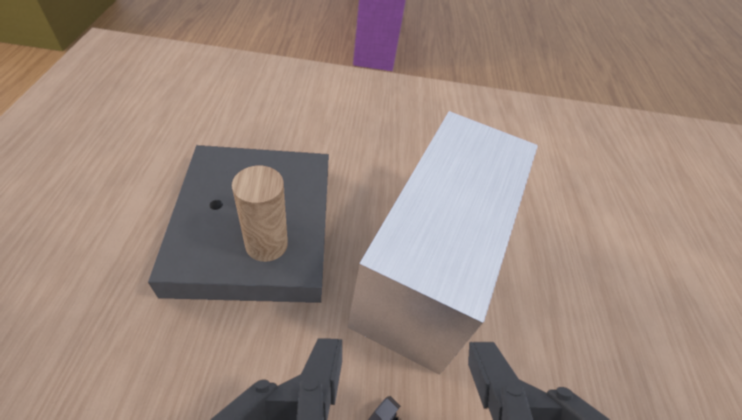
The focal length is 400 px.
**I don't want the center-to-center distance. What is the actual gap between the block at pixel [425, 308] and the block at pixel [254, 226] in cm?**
2.1 centimeters

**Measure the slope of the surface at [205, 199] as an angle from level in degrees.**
1 degree

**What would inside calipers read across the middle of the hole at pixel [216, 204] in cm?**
0.9 centimeters

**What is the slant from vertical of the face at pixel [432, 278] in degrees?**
90 degrees

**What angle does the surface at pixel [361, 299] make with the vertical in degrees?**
0 degrees

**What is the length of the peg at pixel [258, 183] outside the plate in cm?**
5.5 centimeters

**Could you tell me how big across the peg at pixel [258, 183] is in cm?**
2.5 centimeters

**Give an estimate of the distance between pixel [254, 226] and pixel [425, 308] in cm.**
9.7 centimeters

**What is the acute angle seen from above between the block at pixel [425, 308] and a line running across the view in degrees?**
65 degrees

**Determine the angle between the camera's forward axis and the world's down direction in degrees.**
39 degrees

